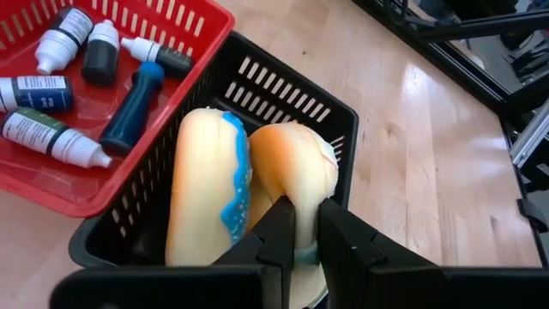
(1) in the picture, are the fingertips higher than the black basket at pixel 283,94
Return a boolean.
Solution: False
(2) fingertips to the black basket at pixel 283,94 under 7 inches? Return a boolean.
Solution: True
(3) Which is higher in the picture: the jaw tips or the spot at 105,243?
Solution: The jaw tips
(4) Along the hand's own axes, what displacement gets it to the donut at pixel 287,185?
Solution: Left by 0.2 inches, up by 0.5 inches, back by 0.2 inches
